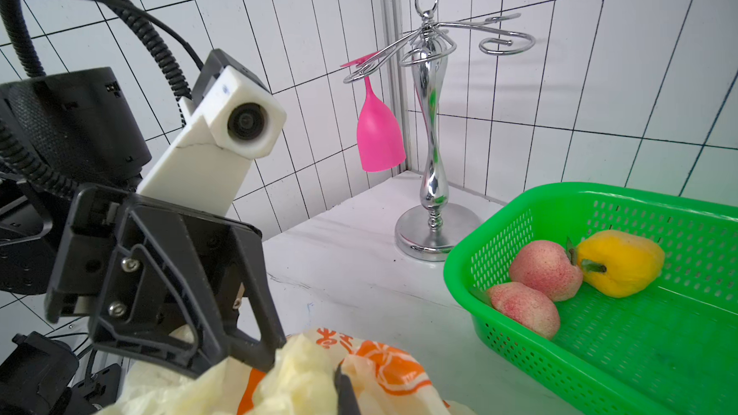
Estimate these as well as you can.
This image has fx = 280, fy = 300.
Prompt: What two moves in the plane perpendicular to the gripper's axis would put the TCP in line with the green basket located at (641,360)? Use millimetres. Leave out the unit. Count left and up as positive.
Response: [-319, -151]

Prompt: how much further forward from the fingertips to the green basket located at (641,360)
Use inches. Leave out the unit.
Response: 5.7

